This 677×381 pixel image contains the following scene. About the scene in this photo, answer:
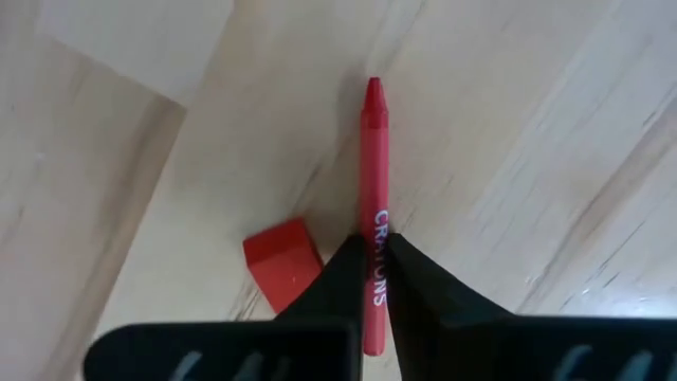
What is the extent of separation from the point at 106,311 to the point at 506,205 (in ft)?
0.339

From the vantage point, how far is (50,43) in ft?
0.220

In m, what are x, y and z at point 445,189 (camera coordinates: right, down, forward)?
(0.023, 0.000, 0.079)

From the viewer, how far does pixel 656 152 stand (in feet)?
0.258

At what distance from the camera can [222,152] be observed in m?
0.075

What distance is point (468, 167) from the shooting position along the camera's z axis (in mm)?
78

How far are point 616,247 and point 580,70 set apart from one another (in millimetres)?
46

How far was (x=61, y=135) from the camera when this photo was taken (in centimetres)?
7.3

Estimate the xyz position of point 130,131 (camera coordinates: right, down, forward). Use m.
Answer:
(-0.046, -0.013, 0.073)

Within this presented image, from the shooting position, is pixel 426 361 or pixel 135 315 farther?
pixel 135 315

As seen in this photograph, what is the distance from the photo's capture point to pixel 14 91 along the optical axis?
0.229ft

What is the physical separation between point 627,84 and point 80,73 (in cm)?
11.5

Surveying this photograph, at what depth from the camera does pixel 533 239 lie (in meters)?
0.084

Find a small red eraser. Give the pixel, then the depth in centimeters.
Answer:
(282, 259), 8.3 centimeters

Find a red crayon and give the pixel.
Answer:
[372, 159]

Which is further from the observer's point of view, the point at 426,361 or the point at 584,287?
the point at 584,287

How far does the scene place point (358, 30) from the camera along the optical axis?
6.8 centimetres
